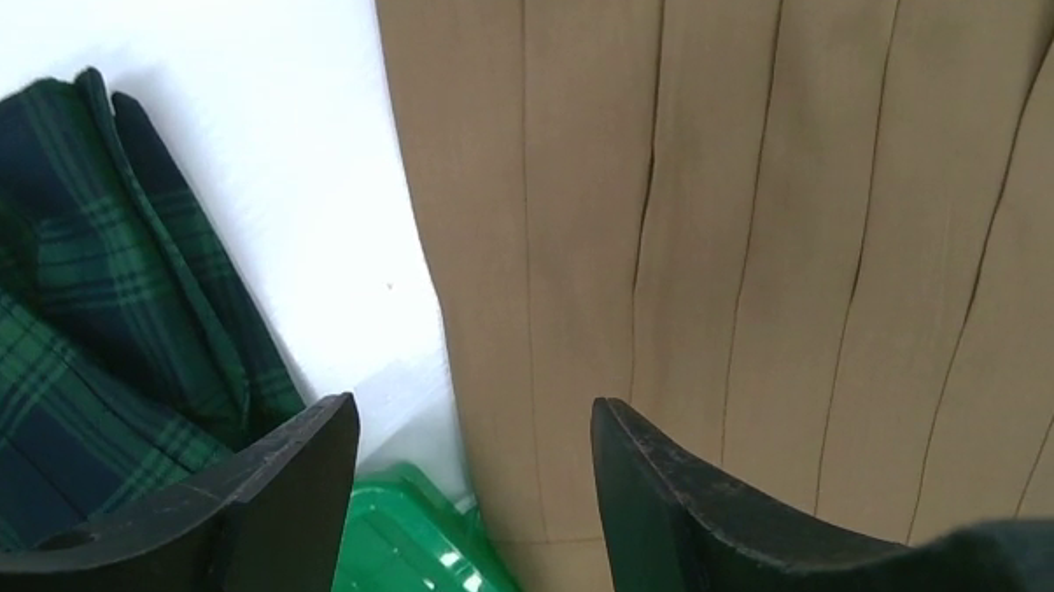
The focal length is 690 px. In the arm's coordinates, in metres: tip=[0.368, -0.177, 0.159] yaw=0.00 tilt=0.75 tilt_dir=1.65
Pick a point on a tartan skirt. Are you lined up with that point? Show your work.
Tartan skirt: pixel (72, 309)
Where the gripper would land, going straight down: (511, 324)
Error right in the image ≈ -0.170 m
Error up in the image ≈ 0.011 m
Image right, in the arm's axes = (cos(yaw), sin(yaw)) = (cos(0.00), sin(0.00)) = (1.000, 0.000)
Image up, in the arm's axes = (-sin(yaw), cos(yaw)) = (0.000, 1.000)
Move = error right × image right + error up × image up = -0.170 × (1.000, 0.000) + 0.011 × (0.000, 1.000) = (-0.170, 0.011) m
Target = tip + move = (0.368, -0.177) + (-0.170, 0.011) = (0.198, -0.166) m
Distance to move = √((-0.170)² + 0.011²) = 0.170 m
Lined up (within 0.02 m)? 0.170 ≥ 0.02, so no
